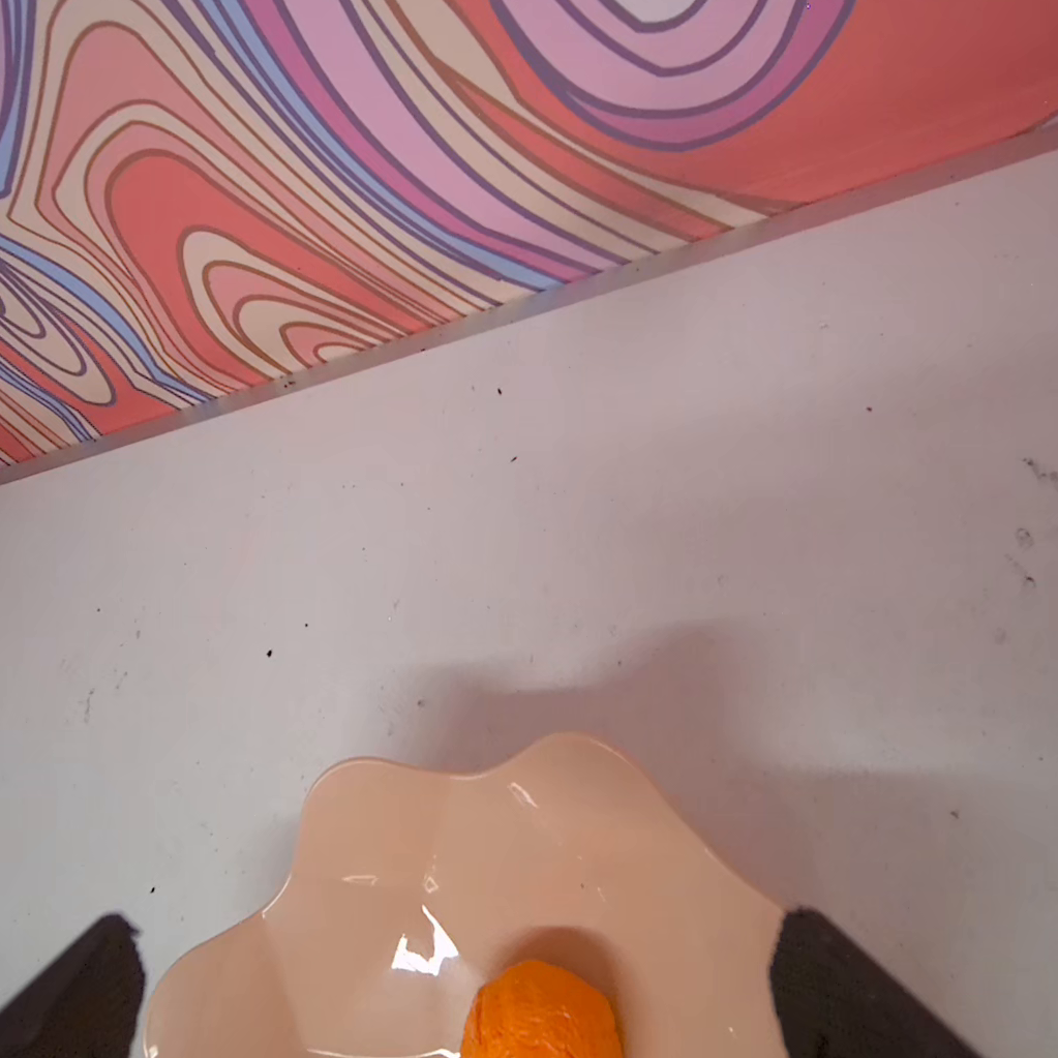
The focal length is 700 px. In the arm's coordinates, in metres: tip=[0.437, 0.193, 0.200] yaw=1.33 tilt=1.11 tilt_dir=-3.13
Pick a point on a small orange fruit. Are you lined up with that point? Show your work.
Small orange fruit: pixel (544, 1050)
Going straight down, the gripper lands at: (679, 997)
Offset right in the image ≈ -0.037 m
Offset up in the image ≈ -0.012 m
Image right, in the arm's axes = (cos(yaw), sin(yaw)) = (cos(1.33), sin(1.33)) = (0.238, 0.971)
Image up, in the arm's axes = (-sin(yaw), cos(yaw)) = (-0.971, 0.238)
Move = offset right · image right + offset up · image up = -0.037 · (0.238, 0.971) + (-0.012) · (-0.971, 0.238) = (0.003, -0.039) m
Target = tip + move = (0.437, 0.193) + (0.003, -0.039) = (0.440, 0.154) m
Length of the move = √(0.003² + (-0.039)²) = 0.039 m
Lined up (within 0.02 m)? 0.039 ≥ 0.02, so no
